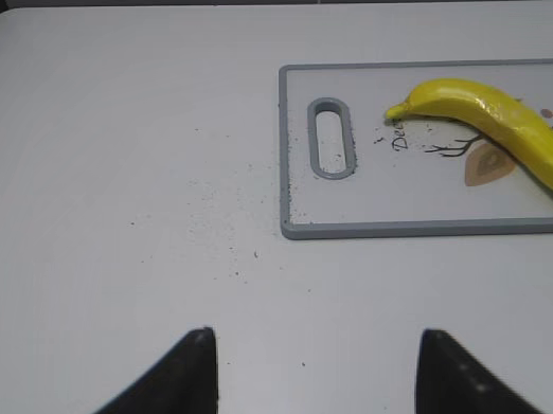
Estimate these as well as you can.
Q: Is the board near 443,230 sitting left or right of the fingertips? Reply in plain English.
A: In this image, the board near 443,230 sits on the gripper's right.
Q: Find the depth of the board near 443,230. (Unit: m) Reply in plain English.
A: From the viewpoint of this photo, the board near 443,230 is 0.411 metres away.
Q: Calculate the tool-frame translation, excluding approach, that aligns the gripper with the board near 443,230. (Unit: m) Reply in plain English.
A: Aligning the claw with the board near 443,230 in the tool frame takes 0.103 metres right and 0.071 metres down.
